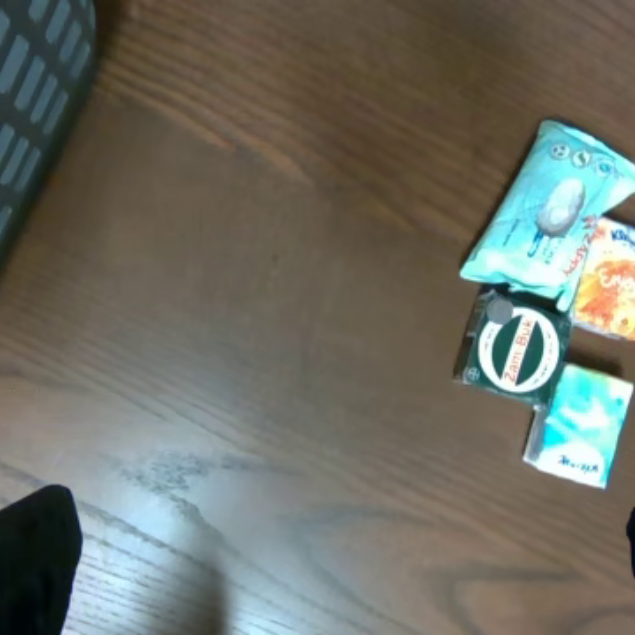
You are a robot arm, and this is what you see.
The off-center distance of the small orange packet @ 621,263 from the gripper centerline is 0.18 metres to the right.
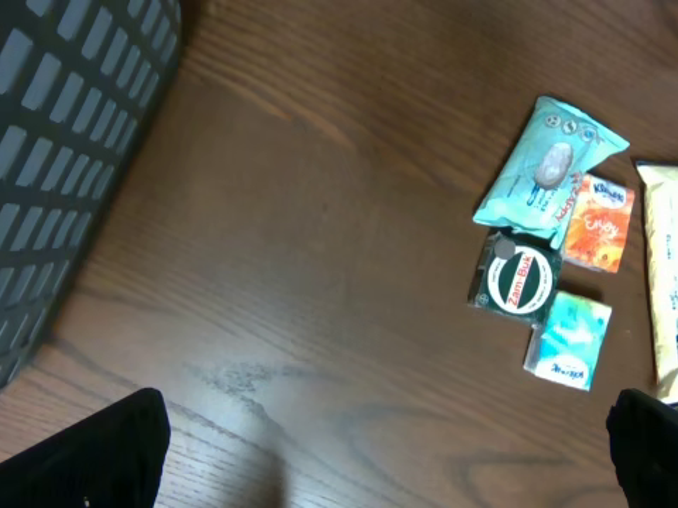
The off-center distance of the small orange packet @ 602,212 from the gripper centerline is 0.18 metres to the right.
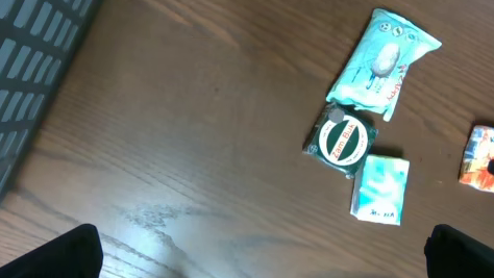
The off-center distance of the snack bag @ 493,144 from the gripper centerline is 0.28 metres to the right.
